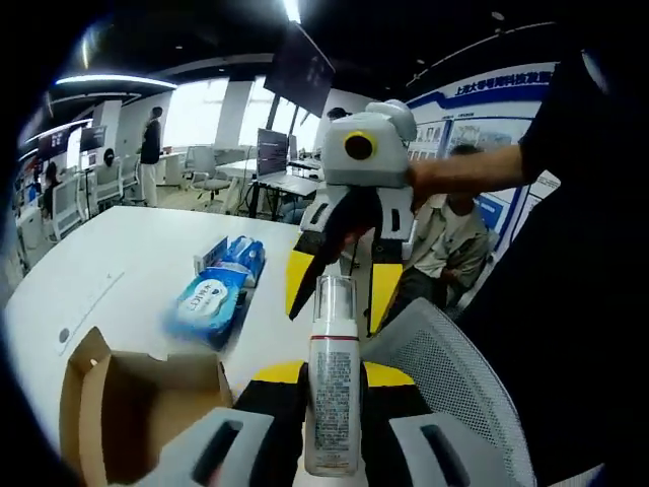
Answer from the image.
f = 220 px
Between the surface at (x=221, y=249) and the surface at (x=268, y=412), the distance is 18.3in.
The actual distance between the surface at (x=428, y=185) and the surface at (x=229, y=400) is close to 14.2in.
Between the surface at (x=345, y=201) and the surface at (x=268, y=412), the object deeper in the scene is the surface at (x=345, y=201).
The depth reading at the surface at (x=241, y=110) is 123.7in.
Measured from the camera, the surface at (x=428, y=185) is 9.2in away.
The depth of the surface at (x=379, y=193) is 7.0in.
